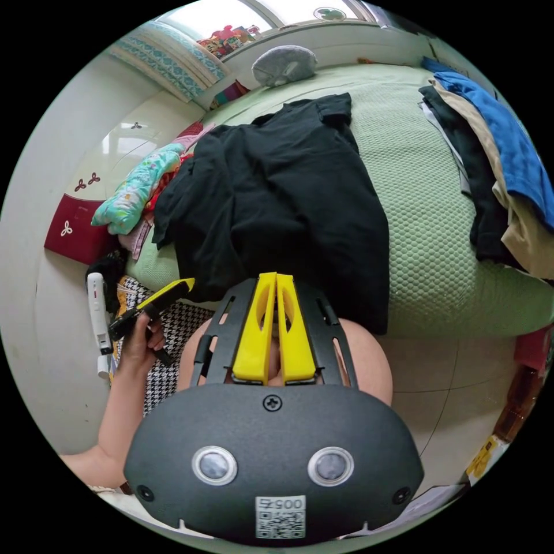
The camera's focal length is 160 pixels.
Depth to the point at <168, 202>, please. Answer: Roughly 40.3 centimetres.
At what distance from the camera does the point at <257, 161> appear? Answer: Roughly 31.3 centimetres.
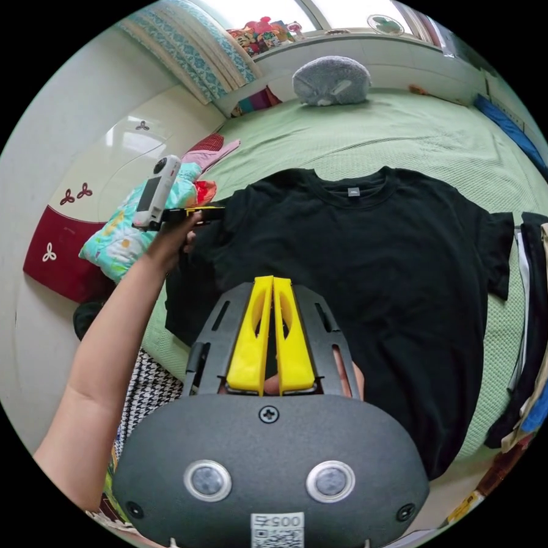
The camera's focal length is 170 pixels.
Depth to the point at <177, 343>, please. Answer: Roughly 39.1 centimetres.
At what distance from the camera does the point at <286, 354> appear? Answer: Roughly 6.8 centimetres.
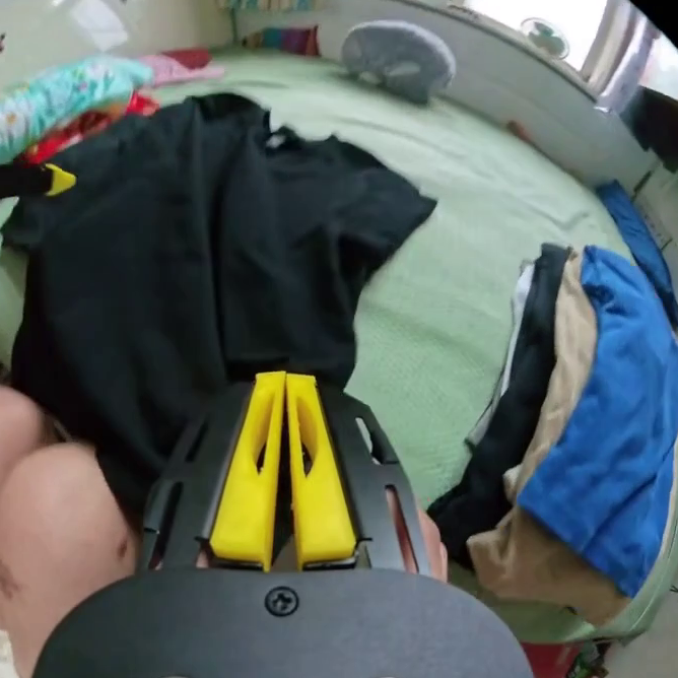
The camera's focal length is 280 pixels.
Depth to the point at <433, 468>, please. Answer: Roughly 24.1 centimetres.
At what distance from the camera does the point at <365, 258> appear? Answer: Roughly 33.9 centimetres.
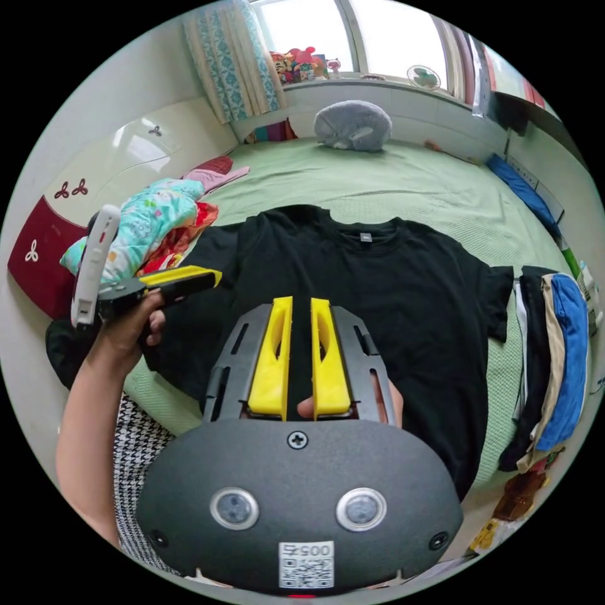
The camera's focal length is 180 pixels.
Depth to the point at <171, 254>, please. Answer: Roughly 45.8 centimetres.
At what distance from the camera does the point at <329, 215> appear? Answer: Roughly 37.7 centimetres.
